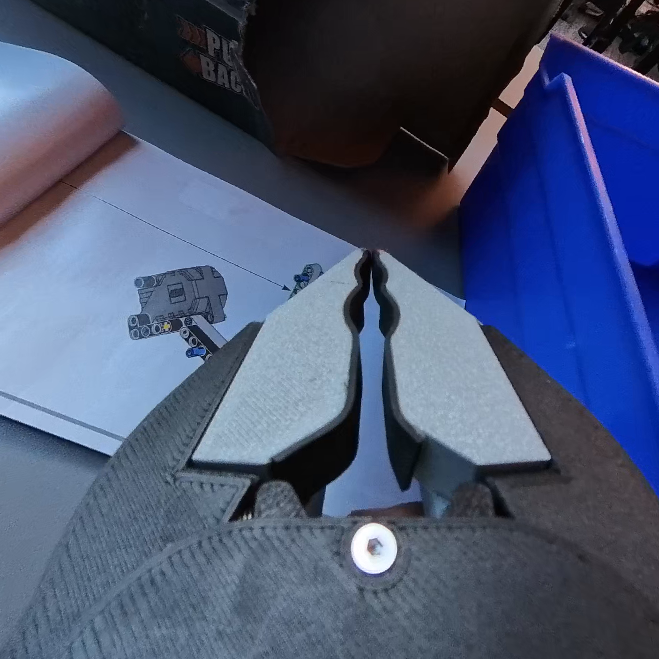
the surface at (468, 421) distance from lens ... 7.1 cm
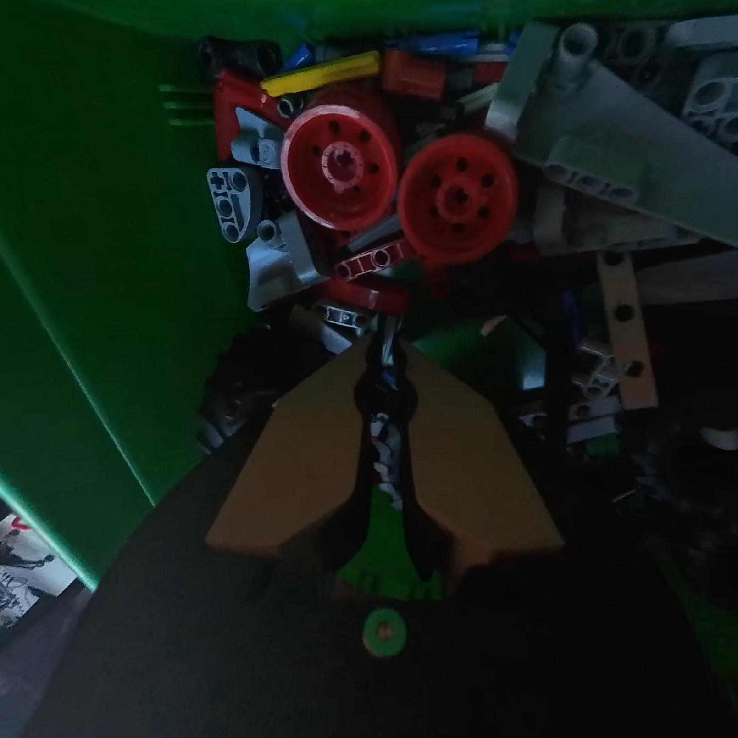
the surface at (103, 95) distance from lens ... 9.3 cm
